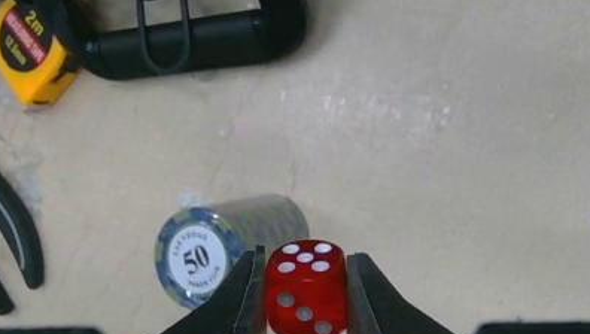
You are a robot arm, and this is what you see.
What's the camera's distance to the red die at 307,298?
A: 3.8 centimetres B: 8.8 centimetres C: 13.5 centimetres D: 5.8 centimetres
C

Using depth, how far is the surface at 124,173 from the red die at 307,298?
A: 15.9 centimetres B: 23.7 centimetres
B

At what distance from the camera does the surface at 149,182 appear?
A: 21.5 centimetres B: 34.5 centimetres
B

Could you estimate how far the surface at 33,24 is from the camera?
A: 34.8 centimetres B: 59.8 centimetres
A

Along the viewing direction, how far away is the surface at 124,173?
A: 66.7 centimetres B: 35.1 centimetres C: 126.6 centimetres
B

